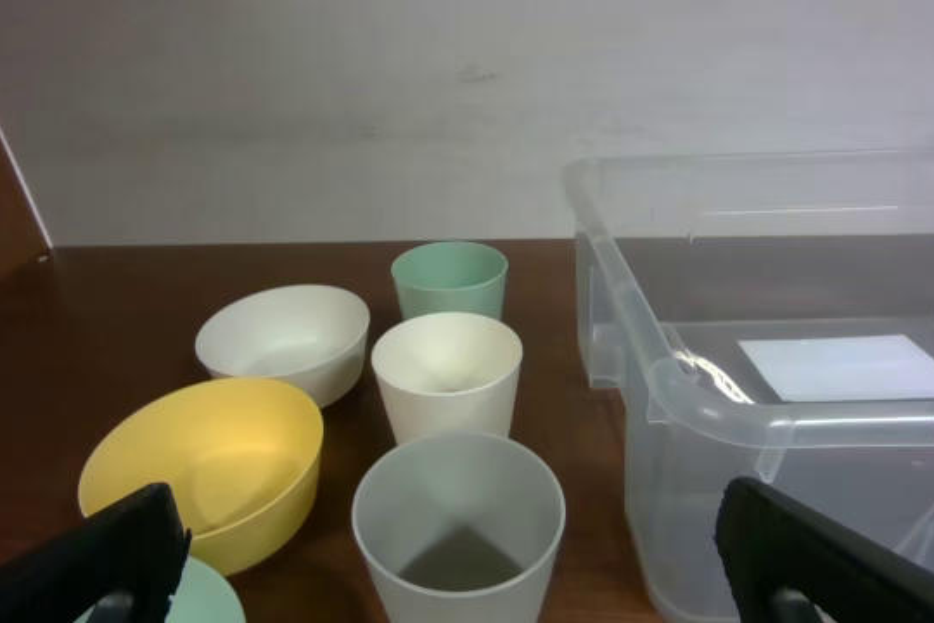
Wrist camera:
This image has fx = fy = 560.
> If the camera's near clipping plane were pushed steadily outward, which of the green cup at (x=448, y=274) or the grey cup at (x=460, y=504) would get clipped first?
the grey cup
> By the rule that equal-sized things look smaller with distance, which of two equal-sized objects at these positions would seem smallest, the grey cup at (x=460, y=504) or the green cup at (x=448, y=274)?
the green cup
